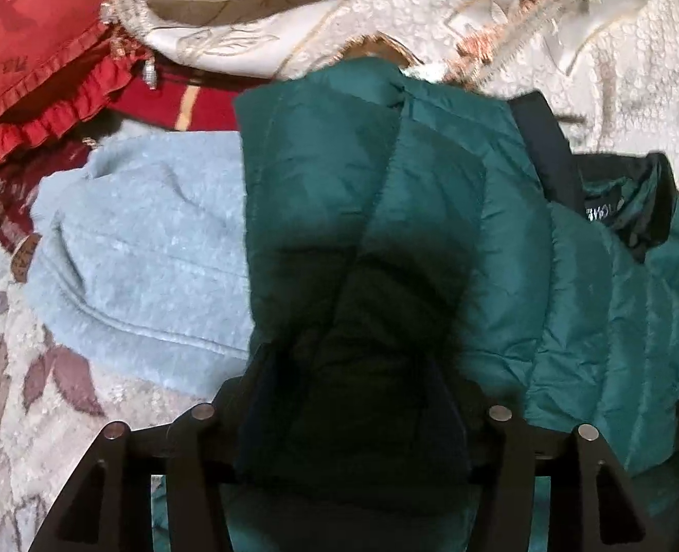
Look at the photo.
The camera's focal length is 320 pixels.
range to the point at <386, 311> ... 105 mm.
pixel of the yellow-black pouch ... No yellow-black pouch in view.
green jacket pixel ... <585, 311>
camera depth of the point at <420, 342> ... 106 mm.
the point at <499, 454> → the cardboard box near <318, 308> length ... No cardboard box in this image.
